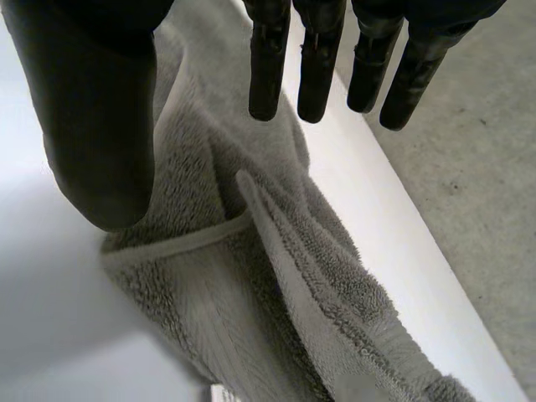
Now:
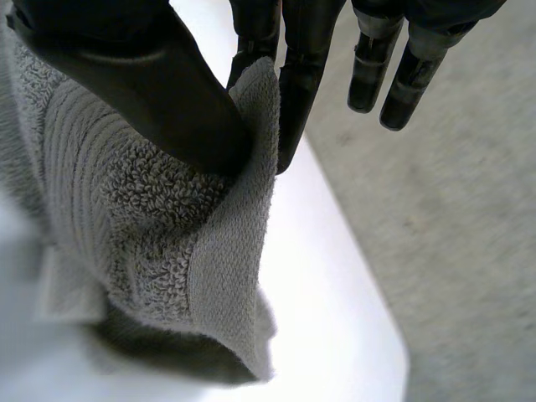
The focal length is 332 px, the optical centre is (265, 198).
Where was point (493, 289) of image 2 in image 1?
out of view
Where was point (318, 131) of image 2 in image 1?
[418, 180]
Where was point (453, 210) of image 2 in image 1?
out of view
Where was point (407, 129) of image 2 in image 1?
[533, 176]
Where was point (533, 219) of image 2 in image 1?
out of view
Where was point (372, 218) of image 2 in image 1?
[492, 278]
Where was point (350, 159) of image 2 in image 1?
[459, 210]
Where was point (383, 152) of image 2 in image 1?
[502, 202]
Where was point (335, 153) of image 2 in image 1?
[440, 204]
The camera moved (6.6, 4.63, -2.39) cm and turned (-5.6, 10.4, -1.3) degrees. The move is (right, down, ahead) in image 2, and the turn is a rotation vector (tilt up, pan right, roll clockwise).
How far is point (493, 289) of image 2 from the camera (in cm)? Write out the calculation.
Same point in image 1: out of view, so can't triangulate
Depth by eye ≈ 56.9 cm
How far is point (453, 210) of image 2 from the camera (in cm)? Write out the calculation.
Same point in image 1: out of view, so can't triangulate
Depth by eye ≈ 58.5 cm
